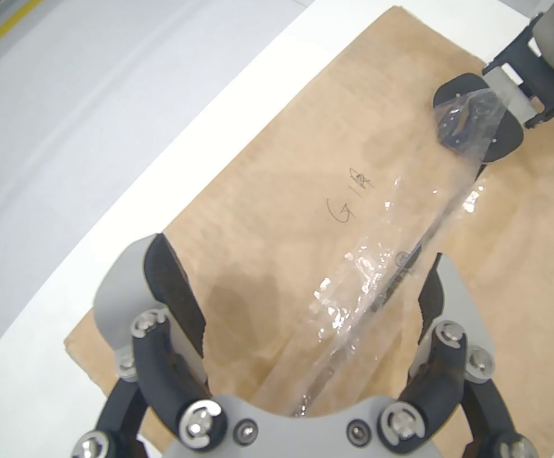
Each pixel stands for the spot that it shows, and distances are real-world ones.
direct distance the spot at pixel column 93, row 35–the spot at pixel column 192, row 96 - 67.9 centimetres
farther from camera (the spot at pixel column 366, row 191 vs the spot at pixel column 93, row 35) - the spot at pixel column 93, row 35
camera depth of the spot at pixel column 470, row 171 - 14.6 centimetres
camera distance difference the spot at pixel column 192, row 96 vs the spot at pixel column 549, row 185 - 105.5 centimetres
